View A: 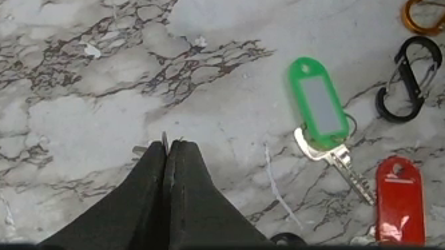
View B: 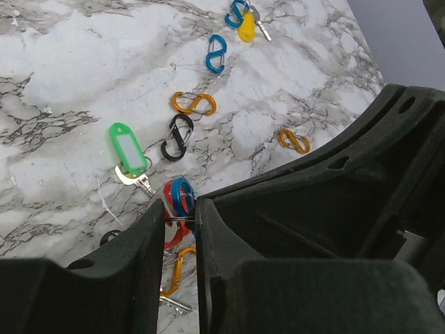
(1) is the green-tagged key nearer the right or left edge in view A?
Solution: Right.
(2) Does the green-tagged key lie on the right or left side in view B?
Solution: Left.
